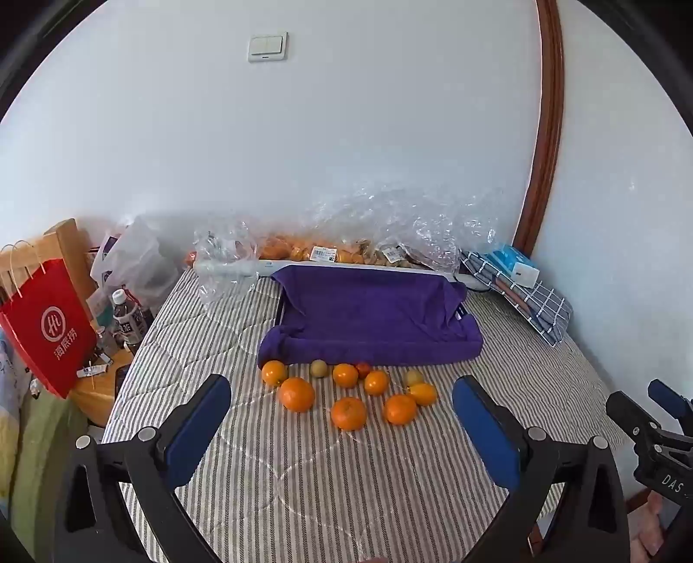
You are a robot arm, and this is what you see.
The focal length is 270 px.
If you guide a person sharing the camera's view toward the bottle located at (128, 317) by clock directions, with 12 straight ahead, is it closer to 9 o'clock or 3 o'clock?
9 o'clock
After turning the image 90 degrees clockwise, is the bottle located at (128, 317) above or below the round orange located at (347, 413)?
Above
